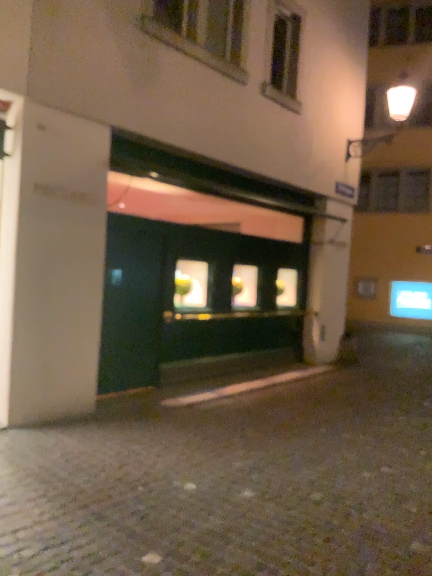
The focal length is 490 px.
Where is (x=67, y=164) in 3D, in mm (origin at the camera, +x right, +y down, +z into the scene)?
(-1486, -1182, 4914)

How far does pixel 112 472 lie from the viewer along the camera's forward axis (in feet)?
12.4

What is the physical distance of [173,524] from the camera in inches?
119

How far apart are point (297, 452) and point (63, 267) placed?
112 inches

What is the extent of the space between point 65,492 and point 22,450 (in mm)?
881

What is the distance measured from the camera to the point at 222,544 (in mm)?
2801

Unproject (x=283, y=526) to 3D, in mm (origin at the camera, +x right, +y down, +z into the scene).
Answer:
(424, 1516, 3023)

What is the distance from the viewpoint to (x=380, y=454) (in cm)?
434

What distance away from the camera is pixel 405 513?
3.31 meters

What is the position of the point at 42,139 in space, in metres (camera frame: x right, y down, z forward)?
(-1.71, -1.41, 4.84)

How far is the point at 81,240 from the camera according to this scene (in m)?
5.00

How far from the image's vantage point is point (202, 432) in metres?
4.82

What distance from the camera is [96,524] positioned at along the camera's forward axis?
3.02 m

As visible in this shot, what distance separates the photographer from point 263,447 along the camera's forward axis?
4453 millimetres
